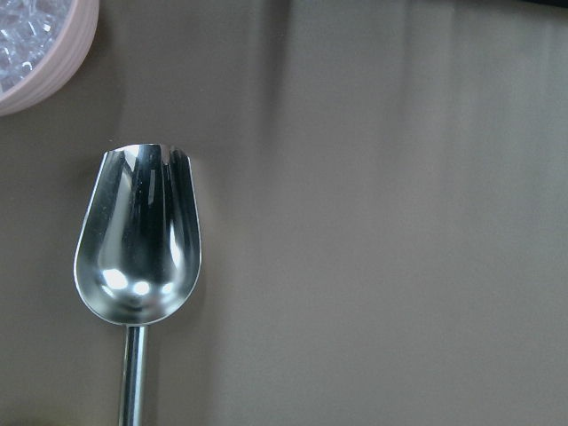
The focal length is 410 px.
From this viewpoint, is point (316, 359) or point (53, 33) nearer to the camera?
point (53, 33)

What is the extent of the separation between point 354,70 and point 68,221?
0.281 meters

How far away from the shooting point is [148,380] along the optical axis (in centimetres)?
36.2

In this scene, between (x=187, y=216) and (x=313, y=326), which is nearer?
(x=187, y=216)

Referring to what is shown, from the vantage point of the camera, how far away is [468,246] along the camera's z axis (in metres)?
0.364

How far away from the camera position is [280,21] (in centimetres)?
35.5

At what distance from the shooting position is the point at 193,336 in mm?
362

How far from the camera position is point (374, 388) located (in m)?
0.367

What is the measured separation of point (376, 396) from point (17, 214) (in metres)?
0.353

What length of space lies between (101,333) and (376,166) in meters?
0.283

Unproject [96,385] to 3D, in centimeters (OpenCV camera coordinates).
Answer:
(-16.6, 15.3, 36.1)

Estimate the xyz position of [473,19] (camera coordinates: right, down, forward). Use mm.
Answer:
(165, -169, 358)

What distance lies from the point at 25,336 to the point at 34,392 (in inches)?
1.98

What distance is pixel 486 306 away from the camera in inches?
14.42

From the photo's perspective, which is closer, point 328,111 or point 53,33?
point 53,33

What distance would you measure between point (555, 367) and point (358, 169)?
0.253m

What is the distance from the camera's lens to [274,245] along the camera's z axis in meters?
0.361

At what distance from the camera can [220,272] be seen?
361 mm

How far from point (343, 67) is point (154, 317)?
0.263m

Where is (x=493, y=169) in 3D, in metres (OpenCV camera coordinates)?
(0.185, -0.037, 0.363)

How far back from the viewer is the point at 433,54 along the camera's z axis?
0.358 meters
